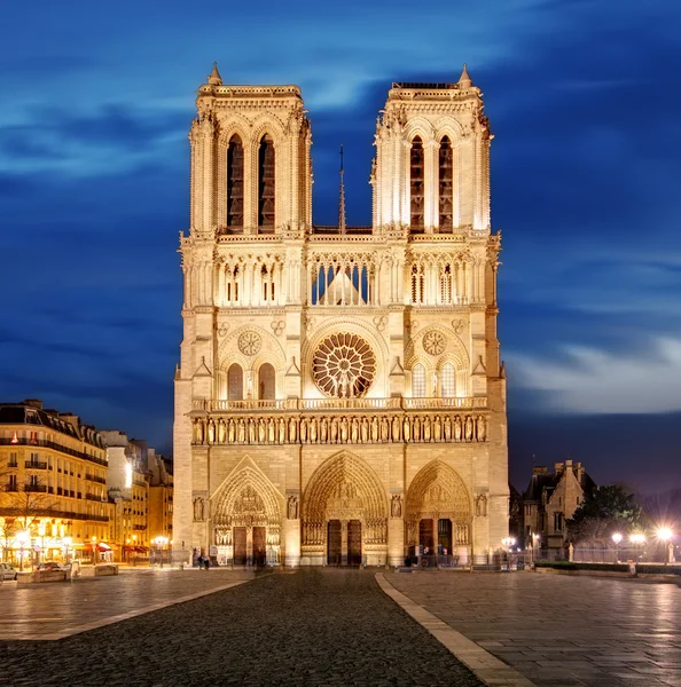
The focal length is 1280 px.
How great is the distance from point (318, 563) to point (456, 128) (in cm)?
2598

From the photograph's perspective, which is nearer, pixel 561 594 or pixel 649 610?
pixel 649 610

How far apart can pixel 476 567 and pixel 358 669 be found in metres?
51.3

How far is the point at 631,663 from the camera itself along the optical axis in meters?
16.3

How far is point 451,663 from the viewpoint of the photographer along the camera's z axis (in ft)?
54.1

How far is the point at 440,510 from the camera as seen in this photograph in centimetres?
6981

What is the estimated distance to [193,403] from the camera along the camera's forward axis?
70250 millimetres

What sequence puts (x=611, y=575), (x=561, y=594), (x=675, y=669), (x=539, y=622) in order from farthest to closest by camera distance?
(x=611, y=575)
(x=561, y=594)
(x=539, y=622)
(x=675, y=669)

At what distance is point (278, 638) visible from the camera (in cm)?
2050

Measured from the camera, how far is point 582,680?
14586 mm

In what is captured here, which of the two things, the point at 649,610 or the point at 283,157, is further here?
the point at 283,157

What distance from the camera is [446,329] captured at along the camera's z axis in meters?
71.4

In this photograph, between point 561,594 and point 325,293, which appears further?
point 325,293

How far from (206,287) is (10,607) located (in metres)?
43.0

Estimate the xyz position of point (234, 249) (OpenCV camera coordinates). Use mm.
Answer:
(-5986, -5339, 72062)

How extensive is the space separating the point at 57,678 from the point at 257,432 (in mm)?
54670

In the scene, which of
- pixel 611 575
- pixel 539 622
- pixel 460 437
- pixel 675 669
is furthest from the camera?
pixel 460 437

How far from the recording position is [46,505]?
254 feet

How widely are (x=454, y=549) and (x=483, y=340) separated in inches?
453

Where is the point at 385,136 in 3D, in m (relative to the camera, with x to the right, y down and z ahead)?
(2.61, -11.93, 73.62)

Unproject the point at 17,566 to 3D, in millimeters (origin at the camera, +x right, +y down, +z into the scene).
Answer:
(-18455, 12751, 73000)

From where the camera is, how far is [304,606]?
3000 cm

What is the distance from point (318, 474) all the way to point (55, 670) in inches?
2116
